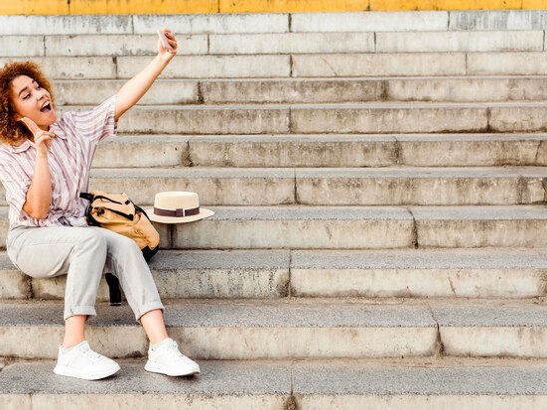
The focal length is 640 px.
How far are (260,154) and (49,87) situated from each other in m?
1.95

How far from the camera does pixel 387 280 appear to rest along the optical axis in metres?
4.00

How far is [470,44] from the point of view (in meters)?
6.84

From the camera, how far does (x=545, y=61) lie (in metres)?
6.35

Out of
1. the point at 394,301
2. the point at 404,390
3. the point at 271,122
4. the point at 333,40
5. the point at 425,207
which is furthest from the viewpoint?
the point at 333,40

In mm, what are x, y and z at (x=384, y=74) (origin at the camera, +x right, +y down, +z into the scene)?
(1128, -1319, 6512)

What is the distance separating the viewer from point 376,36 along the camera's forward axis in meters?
6.86

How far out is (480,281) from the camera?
397 centimetres

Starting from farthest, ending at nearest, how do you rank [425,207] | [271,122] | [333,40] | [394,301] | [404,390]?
1. [333,40]
2. [271,122]
3. [425,207]
4. [394,301]
5. [404,390]

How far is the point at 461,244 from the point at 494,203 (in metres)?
0.59

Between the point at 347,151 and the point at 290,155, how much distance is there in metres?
0.47

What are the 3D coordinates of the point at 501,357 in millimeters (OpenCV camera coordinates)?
(1291, 864, 3624)

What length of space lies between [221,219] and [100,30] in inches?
158

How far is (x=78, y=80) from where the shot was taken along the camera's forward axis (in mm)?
6332

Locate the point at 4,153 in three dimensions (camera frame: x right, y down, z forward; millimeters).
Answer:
(-1480, -284, 3554)

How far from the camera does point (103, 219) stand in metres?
3.75

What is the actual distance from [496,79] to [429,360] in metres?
3.33

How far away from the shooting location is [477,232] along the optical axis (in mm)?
4346

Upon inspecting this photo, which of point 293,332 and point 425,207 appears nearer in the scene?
point 293,332

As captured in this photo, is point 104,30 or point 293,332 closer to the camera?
point 293,332

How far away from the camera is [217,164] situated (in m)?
5.27

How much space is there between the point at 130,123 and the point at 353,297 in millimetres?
2726
